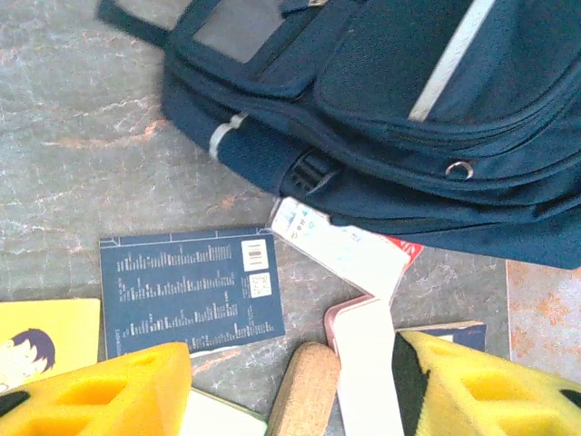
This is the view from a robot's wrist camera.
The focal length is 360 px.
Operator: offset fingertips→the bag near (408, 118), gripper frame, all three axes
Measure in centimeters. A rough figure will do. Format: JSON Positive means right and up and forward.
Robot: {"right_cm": 7, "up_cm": 3, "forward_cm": 14}
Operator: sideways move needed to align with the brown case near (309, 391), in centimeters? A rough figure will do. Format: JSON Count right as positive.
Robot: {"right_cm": 2}
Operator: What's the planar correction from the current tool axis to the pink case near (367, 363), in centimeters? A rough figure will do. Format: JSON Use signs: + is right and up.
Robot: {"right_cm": 10, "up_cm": -28}
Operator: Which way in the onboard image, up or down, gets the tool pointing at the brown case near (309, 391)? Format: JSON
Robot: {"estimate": "down"}
